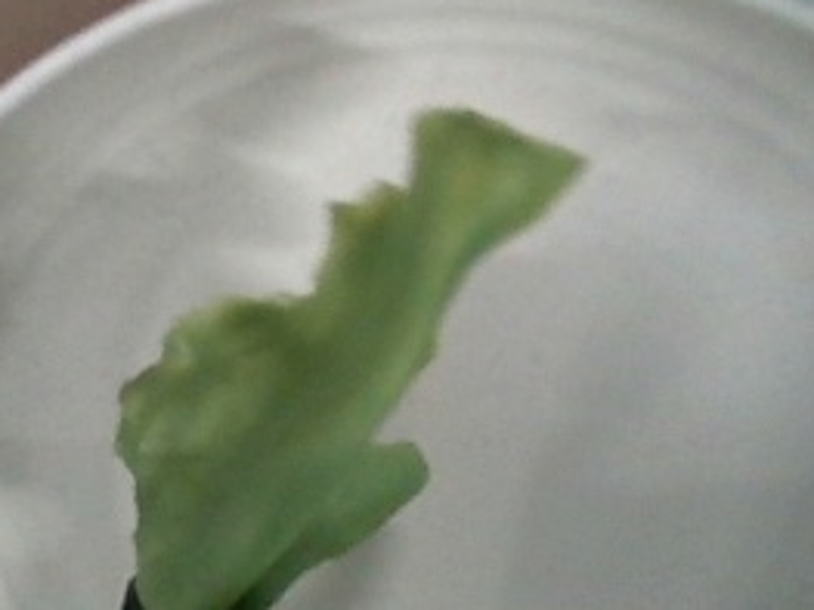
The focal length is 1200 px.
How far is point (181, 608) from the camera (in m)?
0.13
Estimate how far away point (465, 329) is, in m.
0.19
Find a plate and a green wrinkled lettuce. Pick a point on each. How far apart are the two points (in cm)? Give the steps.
Plate: pixel (778, 422), depth ≈ 19.0 cm
Green wrinkled lettuce: pixel (255, 459), depth ≈ 12.3 cm
Offset in the image plane ≈ 8.2 cm
Depth offset = 19.0 - 12.3 = 6.7 cm
Total distance = √(offset in the image plane² + depth offset²) = √(8.2² + 6.7²) = 10.6 cm
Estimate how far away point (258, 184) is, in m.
0.18
